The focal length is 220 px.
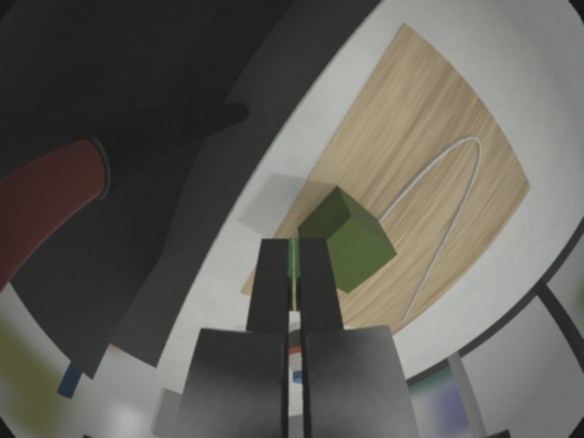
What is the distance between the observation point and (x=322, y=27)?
0.686m

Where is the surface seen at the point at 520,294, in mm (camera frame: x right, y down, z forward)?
(647, 215, 349)

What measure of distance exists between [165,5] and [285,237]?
409 mm

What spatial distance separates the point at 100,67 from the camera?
0.550 ft

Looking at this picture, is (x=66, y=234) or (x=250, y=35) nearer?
(x=66, y=234)

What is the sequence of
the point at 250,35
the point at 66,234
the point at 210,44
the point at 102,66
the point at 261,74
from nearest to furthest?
the point at 102,66 → the point at 66,234 → the point at 210,44 → the point at 250,35 → the point at 261,74

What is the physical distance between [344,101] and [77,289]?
686mm

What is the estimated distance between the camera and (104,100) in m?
0.218

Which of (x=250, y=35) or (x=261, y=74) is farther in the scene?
(x=261, y=74)

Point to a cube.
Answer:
(349, 238)

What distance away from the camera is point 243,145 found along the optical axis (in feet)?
3.203

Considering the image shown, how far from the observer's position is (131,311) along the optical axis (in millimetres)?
1789

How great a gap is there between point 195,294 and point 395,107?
0.356m

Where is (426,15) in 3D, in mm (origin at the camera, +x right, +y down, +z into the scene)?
(129, -196, 115)

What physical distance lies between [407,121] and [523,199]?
0.266 meters

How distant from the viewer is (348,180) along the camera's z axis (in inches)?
8.15

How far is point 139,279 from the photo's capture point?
3.208 feet

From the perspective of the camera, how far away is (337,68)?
15.5cm
